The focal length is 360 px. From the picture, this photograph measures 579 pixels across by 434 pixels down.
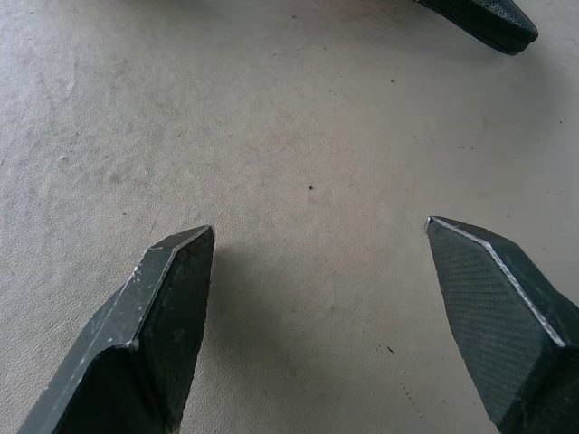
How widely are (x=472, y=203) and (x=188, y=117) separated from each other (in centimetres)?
10.5

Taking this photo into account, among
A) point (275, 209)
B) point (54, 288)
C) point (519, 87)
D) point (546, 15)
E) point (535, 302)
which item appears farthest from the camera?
point (546, 15)

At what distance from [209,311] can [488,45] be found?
179 mm

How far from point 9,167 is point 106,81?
4.2cm

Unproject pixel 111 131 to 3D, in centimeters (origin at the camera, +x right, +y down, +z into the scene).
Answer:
(-5.8, -2.7, 11.4)

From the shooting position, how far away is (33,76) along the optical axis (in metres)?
0.118

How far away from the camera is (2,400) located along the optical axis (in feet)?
0.260

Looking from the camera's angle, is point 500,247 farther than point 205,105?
No

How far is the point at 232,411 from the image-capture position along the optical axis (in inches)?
3.42

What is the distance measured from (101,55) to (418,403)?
0.153m

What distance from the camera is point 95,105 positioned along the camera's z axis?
0.117 meters

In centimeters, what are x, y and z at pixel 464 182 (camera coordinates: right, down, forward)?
(6.5, -1.3, 13.2)

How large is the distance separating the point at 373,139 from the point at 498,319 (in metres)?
0.082

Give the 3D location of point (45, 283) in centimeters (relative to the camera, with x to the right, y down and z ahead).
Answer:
(-6.4, 1.8, 9.2)

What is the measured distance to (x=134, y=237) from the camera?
0.335 feet

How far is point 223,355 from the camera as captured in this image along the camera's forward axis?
0.092m

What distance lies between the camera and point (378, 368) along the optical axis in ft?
0.321

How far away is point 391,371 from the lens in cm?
9.8

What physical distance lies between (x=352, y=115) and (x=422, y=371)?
3.62 inches

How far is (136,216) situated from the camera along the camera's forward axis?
0.105 m

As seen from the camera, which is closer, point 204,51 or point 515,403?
point 515,403

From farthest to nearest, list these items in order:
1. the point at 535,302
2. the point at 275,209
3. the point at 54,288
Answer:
the point at 275,209 → the point at 54,288 → the point at 535,302

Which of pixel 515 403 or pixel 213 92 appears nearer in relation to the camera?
pixel 515 403
